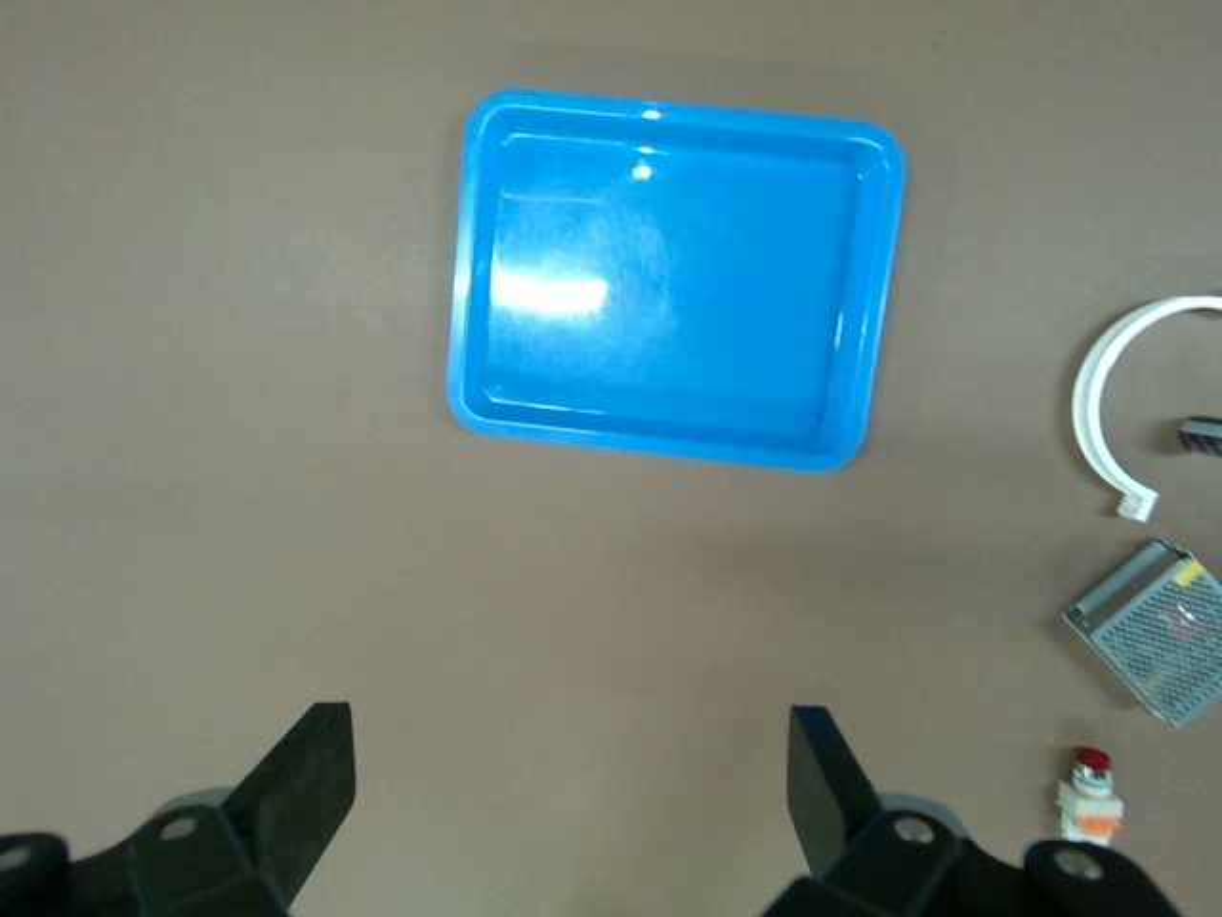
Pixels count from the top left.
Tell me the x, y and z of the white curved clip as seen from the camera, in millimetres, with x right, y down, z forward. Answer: (418, 28, 587)
